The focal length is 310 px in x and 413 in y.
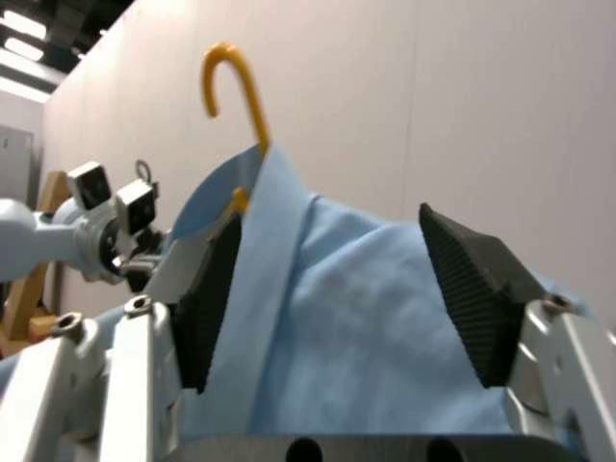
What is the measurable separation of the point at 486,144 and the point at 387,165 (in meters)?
0.206

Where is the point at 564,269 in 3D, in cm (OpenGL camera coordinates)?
(42.0, -4.3, -50.2)

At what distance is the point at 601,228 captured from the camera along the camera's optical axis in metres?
0.477

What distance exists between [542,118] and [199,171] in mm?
1040

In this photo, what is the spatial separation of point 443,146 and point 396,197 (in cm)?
12.6

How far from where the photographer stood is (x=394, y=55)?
0.735m

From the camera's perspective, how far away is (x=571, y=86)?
0.517m

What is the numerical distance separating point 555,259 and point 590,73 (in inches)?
9.15

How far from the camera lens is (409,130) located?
698 mm

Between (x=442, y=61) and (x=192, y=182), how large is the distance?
0.930 meters

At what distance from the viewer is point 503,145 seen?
1.877 ft

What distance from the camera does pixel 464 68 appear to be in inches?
24.83

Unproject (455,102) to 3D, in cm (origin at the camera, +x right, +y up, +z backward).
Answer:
(30.8, 20.2, -63.7)

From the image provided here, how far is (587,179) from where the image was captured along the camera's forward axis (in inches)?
19.35

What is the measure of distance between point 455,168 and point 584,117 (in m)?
0.200

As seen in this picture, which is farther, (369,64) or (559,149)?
(369,64)

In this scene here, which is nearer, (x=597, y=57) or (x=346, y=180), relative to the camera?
(x=597, y=57)

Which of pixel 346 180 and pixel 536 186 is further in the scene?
pixel 346 180

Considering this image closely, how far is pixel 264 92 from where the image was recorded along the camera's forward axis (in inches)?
41.38

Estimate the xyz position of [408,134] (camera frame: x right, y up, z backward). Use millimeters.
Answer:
(230, 167, -698)

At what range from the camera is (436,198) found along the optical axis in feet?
2.123
